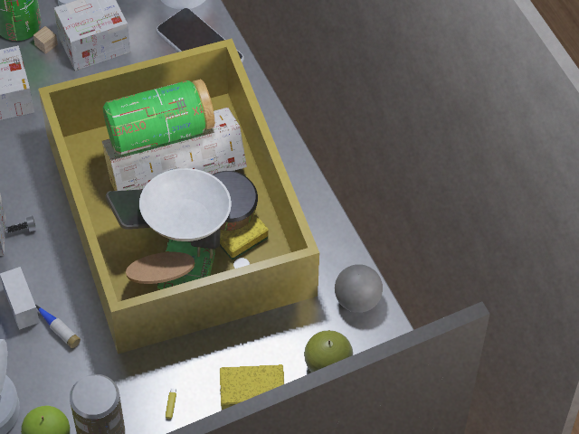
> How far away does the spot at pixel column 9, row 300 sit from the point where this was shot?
2.48 meters
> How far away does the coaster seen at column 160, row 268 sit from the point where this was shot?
2.48 meters
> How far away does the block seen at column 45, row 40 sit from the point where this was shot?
2.74 meters
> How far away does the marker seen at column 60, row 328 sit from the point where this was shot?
2.47 meters
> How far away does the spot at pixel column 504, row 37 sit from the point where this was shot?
2.47 meters
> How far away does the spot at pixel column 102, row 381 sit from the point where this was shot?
2.31 meters
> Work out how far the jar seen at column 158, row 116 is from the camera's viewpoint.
2.50 meters
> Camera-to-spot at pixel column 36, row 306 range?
2.50 meters
